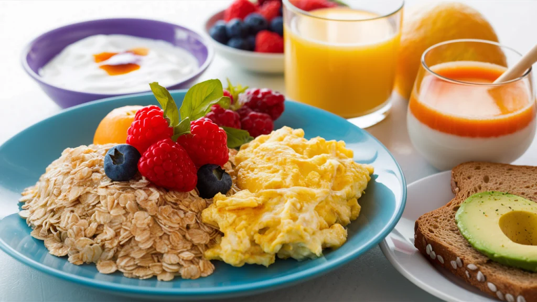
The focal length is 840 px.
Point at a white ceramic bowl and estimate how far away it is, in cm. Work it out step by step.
Pixel: (246, 55)
Endpoints: (205, 29), (282, 73)
Size in the image = √((282 - 205)² + (73 - 29)²) = 89 px
Physical size ≈ 7.2 cm
Distance from the camera = focal length × physical size / size in the image = 840 × 7.2 / 89 = 68.0 cm
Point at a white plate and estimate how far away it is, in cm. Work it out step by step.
Pixel: (412, 257)
Endpoints: (412, 182), (439, 298)
Size in the image = √((439 - 412)² + (298 - 182)²) = 119 px
Physical size ≈ 6.5 cm
Distance from the camera = focal length × physical size / size in the image = 840 × 6.5 / 119 = 45.9 cm
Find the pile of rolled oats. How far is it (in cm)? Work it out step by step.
Pixel: (117, 219)
Endpoints: (24, 190), (206, 246)
Size in the image = √((206 - 24)² + (246 - 190)²) = 190 px
Physical size ≈ 10.1 cm
Distance from the camera = focal length × physical size / size in the image = 840 × 10.1 / 190 = 44.7 cm
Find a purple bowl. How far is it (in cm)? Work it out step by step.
Pixel: (109, 26)
Endpoints: (22, 62), (205, 39)
Size in the image = √((205 - 22)² + (62 - 39)²) = 184 px
Physical size ≈ 15.5 cm
Distance from the camera = focal length × physical size / size in the image = 840 × 15.5 / 184 = 70.8 cm
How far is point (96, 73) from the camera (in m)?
0.666
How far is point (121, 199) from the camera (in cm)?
44.7
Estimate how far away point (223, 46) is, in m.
0.690
